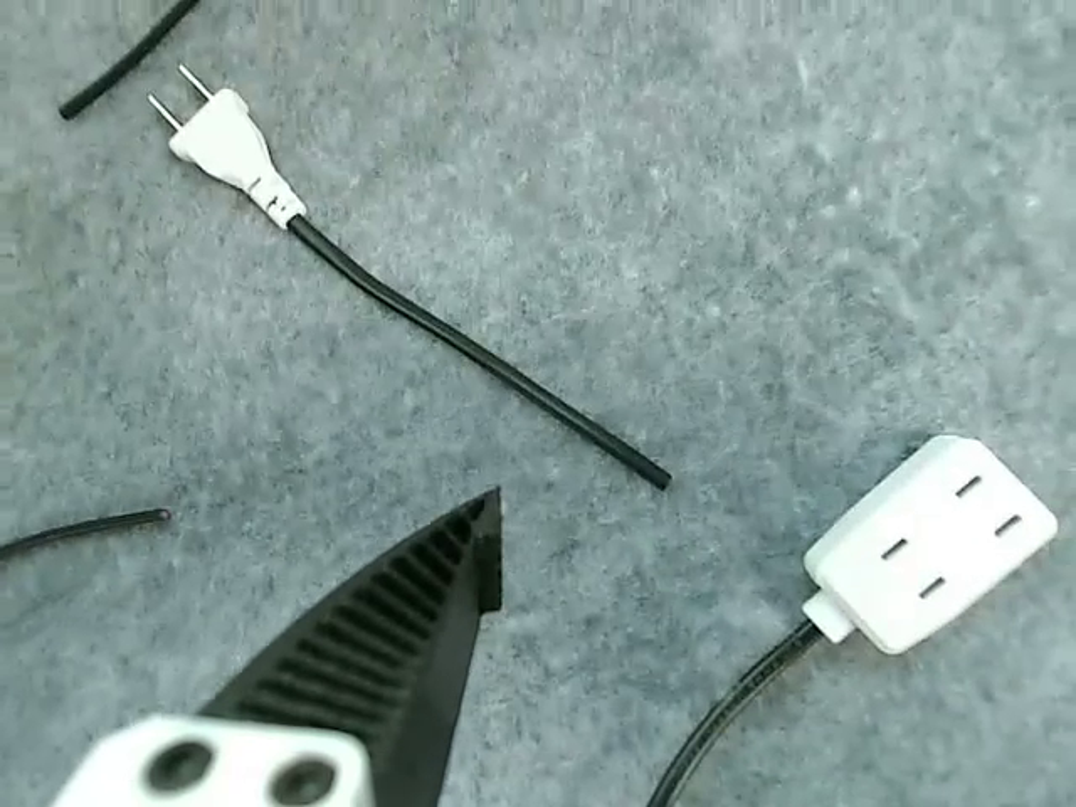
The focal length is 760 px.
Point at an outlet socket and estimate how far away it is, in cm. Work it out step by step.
Pixel: (933, 542)
Edges: (822, 632), (1010, 472)
Size in the image = √((1010 - 822)² + (632 - 472)²) = 247 px
Physical size ≈ 5.6 cm
Distance = focal length · physical size / size in the image = 760 · 5.6 / 247 = 17.2 cm
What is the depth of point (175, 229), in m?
0.226
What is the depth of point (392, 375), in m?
0.214
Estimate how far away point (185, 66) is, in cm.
22.7
